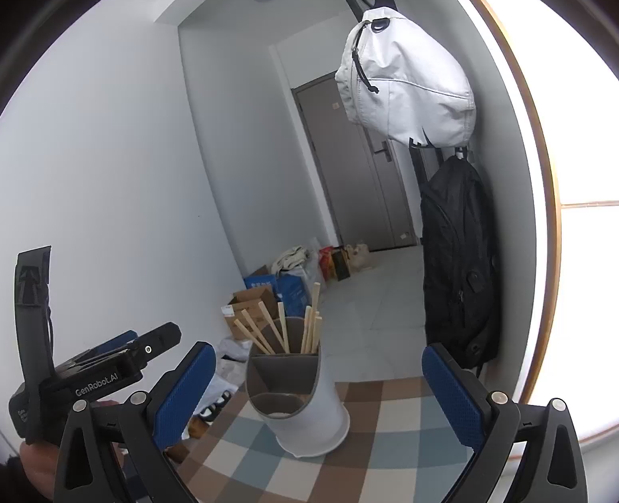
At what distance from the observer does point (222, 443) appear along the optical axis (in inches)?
11.90

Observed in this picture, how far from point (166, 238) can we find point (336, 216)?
6.383 ft

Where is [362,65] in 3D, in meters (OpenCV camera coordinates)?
(0.074, -0.279, 0.282)

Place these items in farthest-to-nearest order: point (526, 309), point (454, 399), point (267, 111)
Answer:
point (267, 111) > point (526, 309) > point (454, 399)

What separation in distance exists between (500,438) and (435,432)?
0.288m

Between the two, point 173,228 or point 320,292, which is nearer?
point 173,228

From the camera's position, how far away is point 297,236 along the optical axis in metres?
2.225

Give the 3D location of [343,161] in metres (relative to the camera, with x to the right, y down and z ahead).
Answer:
(0.354, -0.950, 2.469)

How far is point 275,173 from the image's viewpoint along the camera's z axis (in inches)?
81.52

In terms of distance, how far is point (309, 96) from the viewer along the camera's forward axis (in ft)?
7.718

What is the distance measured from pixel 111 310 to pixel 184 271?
0.458 m

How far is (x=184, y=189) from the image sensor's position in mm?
1221

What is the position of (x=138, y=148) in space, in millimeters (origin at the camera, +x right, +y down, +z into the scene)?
(-888, -555, 972)

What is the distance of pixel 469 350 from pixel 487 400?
40.9 centimetres

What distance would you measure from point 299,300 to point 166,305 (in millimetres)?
817

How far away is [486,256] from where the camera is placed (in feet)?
1.120

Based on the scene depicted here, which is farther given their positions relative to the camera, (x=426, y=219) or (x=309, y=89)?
(x=309, y=89)

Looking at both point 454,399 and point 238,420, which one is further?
point 238,420

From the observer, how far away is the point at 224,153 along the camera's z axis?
1.557 metres

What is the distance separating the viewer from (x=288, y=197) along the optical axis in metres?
2.189

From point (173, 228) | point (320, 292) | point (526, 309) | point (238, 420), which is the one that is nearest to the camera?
point (526, 309)

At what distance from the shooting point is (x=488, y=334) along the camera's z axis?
354 millimetres

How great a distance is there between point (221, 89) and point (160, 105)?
2.187ft
